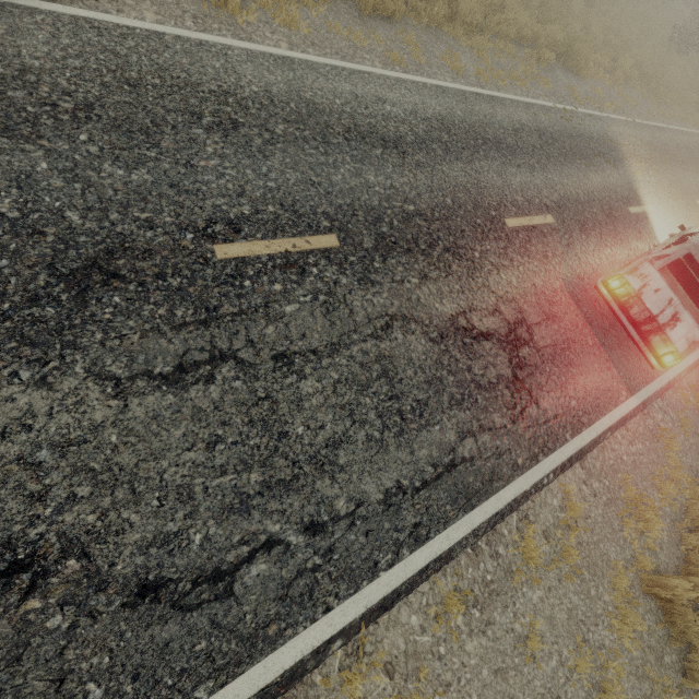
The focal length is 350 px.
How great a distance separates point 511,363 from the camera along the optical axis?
16.3ft

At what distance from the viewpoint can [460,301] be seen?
493 centimetres

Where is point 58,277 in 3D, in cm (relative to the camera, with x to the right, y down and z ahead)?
(-248, -61, 298)

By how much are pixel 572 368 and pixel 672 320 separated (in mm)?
1695

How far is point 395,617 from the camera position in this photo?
3297mm

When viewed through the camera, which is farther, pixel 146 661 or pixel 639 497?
pixel 639 497

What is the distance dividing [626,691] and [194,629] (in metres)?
4.96

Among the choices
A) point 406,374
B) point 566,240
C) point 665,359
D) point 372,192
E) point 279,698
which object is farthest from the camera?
point 566,240

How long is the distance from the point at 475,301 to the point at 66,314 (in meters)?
4.72

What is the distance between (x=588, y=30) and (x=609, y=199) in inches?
452

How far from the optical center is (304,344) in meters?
3.70

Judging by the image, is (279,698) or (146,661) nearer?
(146,661)

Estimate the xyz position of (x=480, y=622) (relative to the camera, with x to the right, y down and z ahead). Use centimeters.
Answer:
(136, 285, 365)

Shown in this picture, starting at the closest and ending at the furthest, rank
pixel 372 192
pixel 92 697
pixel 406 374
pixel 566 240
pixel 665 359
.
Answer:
1. pixel 92 697
2. pixel 406 374
3. pixel 372 192
4. pixel 665 359
5. pixel 566 240

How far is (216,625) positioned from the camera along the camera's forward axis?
8.66 feet

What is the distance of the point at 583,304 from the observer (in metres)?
6.25

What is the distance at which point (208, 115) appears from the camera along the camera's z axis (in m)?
4.36

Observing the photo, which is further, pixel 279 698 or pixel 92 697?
pixel 279 698

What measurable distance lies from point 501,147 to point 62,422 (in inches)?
331

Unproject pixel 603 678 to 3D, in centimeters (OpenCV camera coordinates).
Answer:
(290, 376, 399)

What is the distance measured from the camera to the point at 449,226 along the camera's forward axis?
544 centimetres

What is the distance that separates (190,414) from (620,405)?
6.46m

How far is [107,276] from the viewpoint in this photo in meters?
3.14
